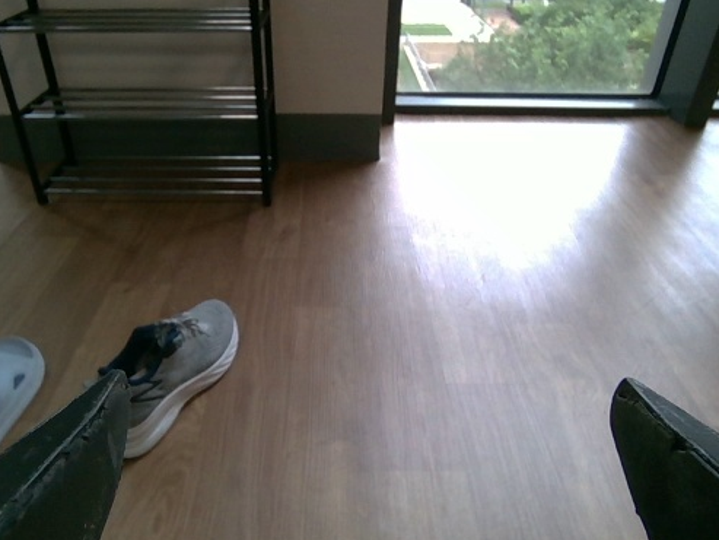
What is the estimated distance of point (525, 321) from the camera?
2.961 ft

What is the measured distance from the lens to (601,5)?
1.563 meters

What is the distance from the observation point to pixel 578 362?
2.735 ft

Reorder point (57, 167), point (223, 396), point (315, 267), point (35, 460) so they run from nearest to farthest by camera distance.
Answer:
point (35, 460), point (223, 396), point (315, 267), point (57, 167)

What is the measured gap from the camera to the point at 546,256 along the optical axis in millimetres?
1060

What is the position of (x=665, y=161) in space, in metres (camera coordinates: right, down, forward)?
(0.731, -0.261, 1.425)

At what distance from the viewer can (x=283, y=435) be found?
704 millimetres

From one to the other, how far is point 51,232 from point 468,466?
85.8cm

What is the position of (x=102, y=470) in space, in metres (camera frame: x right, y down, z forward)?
(-0.039, 0.030, 0.085)

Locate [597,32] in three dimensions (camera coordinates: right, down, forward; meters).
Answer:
(0.645, -0.646, 1.603)

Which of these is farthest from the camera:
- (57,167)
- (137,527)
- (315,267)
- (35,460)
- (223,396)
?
(57,167)

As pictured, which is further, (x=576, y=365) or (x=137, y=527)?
(x=576, y=365)

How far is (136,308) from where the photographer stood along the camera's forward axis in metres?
0.889

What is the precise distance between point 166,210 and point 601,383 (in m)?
0.837

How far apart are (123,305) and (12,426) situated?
0.252m

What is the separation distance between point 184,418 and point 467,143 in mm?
1040

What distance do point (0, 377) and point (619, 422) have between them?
77.4 cm

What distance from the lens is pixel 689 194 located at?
128.3 cm

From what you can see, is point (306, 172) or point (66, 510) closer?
point (66, 510)

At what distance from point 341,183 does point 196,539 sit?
32.99 inches

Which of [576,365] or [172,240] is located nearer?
[576,365]

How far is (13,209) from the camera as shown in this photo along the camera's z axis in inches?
44.45

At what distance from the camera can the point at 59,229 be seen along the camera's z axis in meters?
1.074
